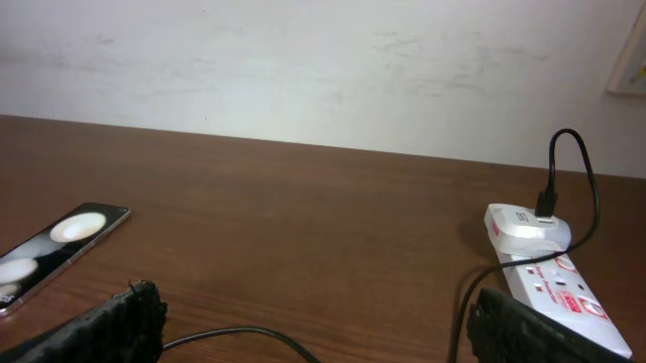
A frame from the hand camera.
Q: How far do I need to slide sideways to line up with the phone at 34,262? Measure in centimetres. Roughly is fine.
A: 30 centimetres left
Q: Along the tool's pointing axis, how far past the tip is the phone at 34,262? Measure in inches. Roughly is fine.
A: 8 inches
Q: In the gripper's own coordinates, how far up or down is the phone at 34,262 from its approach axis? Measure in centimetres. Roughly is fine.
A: 15 centimetres down
